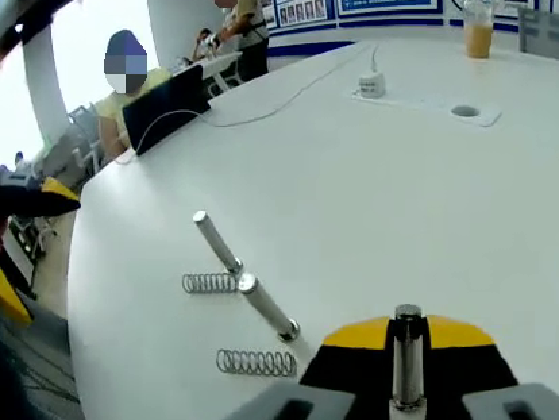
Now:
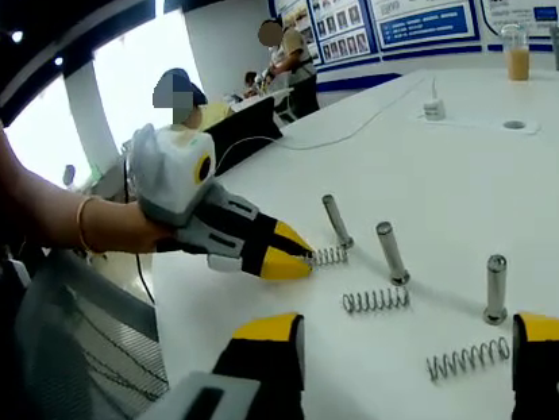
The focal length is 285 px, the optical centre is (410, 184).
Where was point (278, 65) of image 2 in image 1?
[229, 28]
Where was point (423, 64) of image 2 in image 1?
[379, 33]
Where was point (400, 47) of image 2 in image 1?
[358, 15]
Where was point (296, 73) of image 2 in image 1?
[247, 37]
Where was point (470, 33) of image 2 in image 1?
[433, 5]
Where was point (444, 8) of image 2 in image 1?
out of view
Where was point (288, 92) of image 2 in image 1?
[236, 56]
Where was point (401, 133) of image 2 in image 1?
[330, 111]
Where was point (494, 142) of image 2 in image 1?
[438, 132]
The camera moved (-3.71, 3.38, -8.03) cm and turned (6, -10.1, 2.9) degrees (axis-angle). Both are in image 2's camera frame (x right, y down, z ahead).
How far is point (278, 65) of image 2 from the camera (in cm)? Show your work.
Same point in image 1: (229, 28)
Lens distortion: too large to triangulate
Depth by eye ≈ 204.4 cm
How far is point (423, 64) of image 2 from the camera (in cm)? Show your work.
Same point in image 1: (379, 33)
Lens distortion: too large to triangulate
Depth by eye ≈ 262.9 cm
